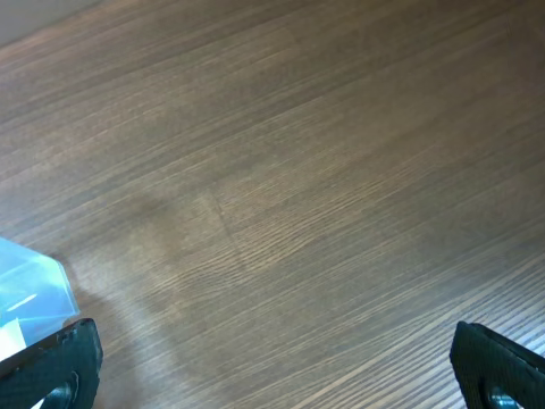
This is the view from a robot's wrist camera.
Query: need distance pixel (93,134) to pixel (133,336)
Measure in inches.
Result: 8.7 in
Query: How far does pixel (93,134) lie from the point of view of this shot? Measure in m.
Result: 0.409 m
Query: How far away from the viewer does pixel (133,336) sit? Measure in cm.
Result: 34.7 cm
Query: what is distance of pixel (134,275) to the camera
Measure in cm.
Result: 36.3 cm
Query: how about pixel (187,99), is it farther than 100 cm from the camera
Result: no
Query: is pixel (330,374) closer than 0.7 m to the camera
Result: yes
